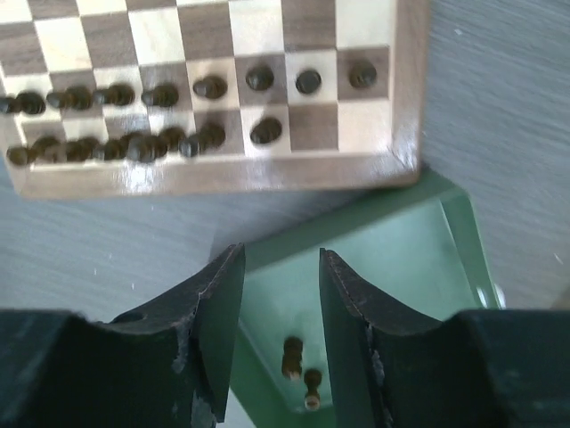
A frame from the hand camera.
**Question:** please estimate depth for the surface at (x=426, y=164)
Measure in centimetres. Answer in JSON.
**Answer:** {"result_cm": 24.6}

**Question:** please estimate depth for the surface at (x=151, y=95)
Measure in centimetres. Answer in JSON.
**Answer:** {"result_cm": 19.6}

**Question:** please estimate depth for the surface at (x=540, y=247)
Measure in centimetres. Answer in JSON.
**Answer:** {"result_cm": 26.0}

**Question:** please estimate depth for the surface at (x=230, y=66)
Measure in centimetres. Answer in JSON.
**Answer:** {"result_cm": 21.1}

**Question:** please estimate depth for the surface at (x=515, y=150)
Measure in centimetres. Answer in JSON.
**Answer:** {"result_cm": 23.8}

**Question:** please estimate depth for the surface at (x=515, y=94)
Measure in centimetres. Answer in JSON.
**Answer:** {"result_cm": 22.6}

